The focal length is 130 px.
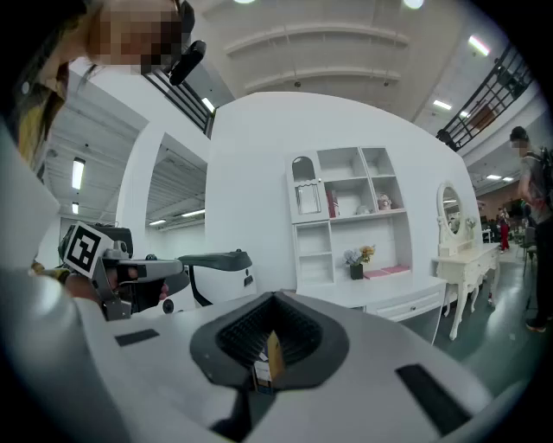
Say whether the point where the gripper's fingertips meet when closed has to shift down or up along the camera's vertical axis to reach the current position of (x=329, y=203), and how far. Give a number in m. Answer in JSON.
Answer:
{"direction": "up", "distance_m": 0.228}

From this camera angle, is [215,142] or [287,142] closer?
[287,142]

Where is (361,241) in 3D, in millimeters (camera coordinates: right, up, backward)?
(795, -160, -1088)

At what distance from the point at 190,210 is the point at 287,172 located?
362.9cm

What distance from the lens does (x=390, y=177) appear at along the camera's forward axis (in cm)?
88.0

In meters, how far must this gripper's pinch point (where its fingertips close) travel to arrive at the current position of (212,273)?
0.78

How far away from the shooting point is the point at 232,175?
59.70 inches

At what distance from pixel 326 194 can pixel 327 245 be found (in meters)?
0.44

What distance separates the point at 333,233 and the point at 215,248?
1308 millimetres

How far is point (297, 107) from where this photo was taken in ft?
4.68

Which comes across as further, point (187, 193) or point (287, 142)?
point (187, 193)

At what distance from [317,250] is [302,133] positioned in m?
1.34

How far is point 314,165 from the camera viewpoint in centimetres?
101.7

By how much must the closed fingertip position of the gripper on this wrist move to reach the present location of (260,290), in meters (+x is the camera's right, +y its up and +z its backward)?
(-0.158, -0.622, -1.147)

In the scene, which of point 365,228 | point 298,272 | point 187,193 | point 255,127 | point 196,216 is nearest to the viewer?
point 298,272

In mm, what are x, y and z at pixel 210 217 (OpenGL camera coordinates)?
(-831, 89, -1533)

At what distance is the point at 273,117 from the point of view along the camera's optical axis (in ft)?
4.89

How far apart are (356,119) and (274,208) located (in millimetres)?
1531

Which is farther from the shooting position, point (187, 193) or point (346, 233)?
point (187, 193)

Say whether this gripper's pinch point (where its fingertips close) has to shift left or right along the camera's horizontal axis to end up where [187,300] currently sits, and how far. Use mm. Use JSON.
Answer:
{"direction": "left", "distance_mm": 380}

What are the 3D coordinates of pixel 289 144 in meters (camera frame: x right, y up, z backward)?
(0.146, 0.941, -1.376)

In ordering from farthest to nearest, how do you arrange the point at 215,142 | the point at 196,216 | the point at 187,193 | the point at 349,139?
the point at 196,216
the point at 187,193
the point at 215,142
the point at 349,139

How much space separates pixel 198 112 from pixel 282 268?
2.73 metres

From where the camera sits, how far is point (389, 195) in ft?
3.21

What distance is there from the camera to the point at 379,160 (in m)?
0.99

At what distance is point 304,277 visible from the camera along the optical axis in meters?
1.16

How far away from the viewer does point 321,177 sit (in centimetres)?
99.2
